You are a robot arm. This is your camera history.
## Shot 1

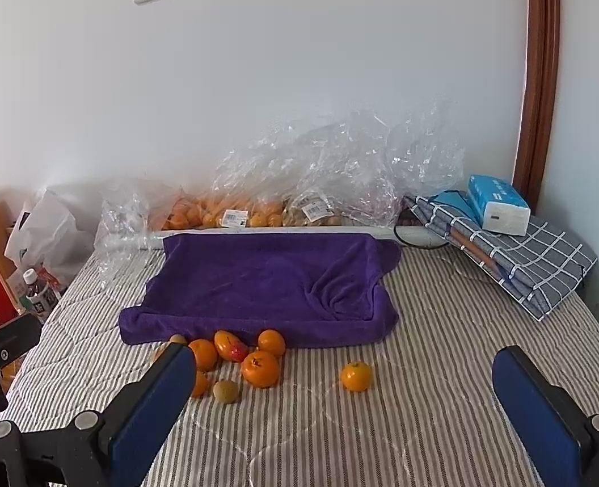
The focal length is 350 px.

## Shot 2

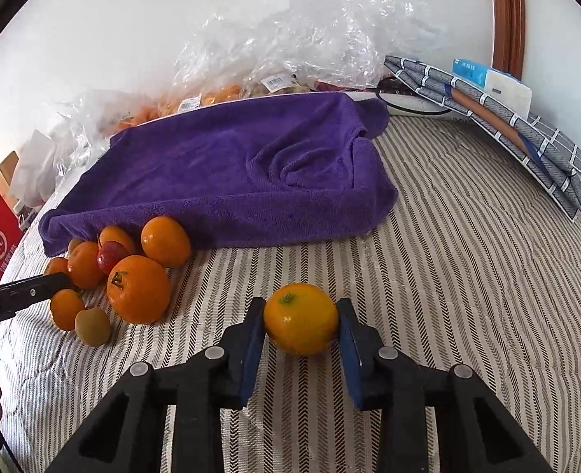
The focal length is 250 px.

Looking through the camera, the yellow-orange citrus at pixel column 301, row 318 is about 9.4 cm away.
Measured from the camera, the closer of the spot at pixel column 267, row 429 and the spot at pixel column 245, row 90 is the spot at pixel column 267, row 429.
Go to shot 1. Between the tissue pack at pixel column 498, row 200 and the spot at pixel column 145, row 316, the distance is 57.5 cm.
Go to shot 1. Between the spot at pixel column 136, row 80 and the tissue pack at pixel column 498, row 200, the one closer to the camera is the tissue pack at pixel column 498, row 200.
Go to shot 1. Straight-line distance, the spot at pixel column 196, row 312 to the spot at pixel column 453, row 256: 42.2 cm.
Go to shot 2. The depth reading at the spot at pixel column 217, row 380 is 6.6 cm.
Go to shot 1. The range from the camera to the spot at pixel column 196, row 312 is 48.3 cm.
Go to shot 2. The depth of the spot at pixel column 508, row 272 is 12.2 cm.
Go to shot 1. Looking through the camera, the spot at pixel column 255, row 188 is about 69.3 cm away.
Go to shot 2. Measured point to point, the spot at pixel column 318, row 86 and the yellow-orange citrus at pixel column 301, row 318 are 33.7 cm apart.
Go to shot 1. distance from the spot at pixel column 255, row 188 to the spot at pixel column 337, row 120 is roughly 21.0 cm
